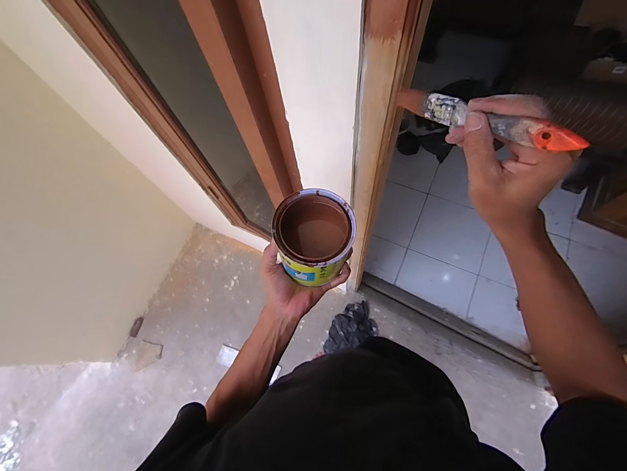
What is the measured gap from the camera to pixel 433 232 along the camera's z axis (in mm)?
1594

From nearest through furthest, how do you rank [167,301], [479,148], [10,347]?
[479,148], [10,347], [167,301]

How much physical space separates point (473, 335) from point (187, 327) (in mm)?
1393

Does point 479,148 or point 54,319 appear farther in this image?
point 54,319

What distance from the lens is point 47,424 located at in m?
1.30

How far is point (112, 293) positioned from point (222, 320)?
22.44 inches

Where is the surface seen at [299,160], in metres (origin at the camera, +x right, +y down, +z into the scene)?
(-0.026, -0.145, 0.544)

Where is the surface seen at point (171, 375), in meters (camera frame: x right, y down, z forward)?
(-0.729, 0.720, 1.446)

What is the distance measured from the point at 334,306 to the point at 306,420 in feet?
3.58

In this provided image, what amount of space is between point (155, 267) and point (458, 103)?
5.776 feet

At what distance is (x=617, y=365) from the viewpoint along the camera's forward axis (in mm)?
285

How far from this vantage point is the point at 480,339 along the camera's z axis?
1302mm

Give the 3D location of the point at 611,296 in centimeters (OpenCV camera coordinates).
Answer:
(142.4, 29.0, 134.1)

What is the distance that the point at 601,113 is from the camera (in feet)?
4.13

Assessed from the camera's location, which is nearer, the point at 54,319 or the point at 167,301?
the point at 54,319

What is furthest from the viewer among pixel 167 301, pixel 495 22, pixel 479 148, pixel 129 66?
pixel 495 22

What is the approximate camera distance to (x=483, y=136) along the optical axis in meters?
0.23

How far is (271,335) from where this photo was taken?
42.4cm

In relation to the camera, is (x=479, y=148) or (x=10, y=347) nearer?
(x=479, y=148)

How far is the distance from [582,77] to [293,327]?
172.3cm

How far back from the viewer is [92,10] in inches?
18.62

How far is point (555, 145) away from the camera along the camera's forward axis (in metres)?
0.20

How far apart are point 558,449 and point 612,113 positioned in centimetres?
162.3
